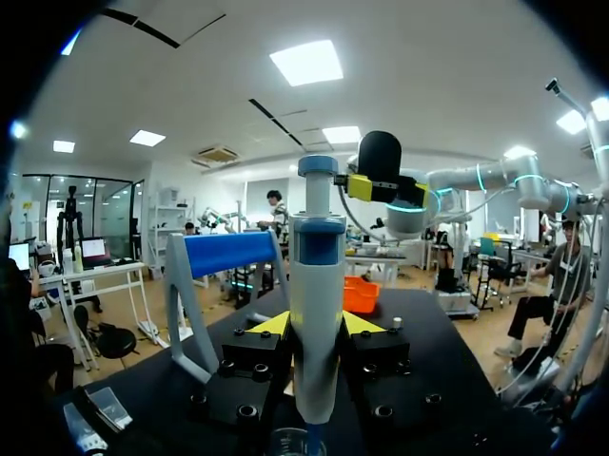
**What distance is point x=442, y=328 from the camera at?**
47 cm.

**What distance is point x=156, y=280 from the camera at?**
297 cm.

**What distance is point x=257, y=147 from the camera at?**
369 cm.

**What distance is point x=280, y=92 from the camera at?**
194 cm.

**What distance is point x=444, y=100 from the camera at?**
168 cm.

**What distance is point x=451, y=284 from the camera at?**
196 cm.

